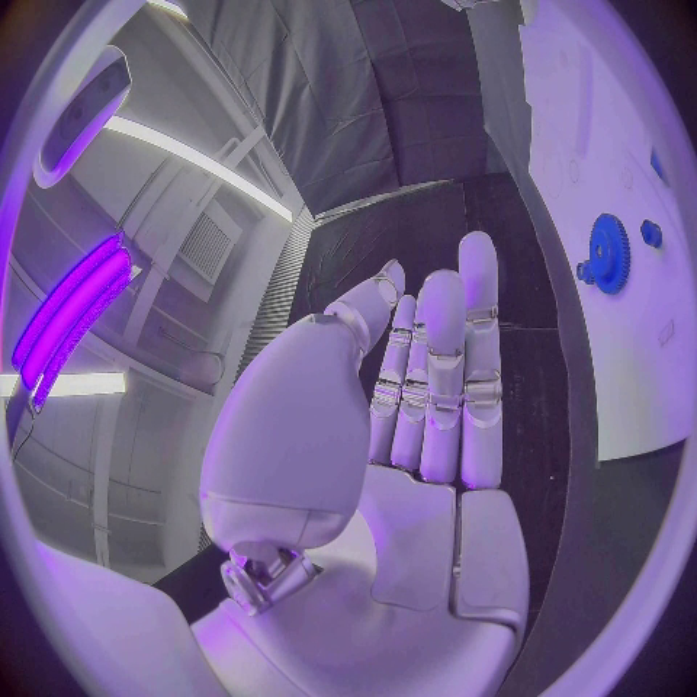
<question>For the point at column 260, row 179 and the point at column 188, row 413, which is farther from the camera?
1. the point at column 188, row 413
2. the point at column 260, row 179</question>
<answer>2</answer>
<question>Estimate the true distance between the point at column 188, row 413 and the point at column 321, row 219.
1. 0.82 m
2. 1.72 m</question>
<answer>2</answer>
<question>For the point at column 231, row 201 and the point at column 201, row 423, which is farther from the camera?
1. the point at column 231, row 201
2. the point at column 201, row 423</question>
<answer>1</answer>
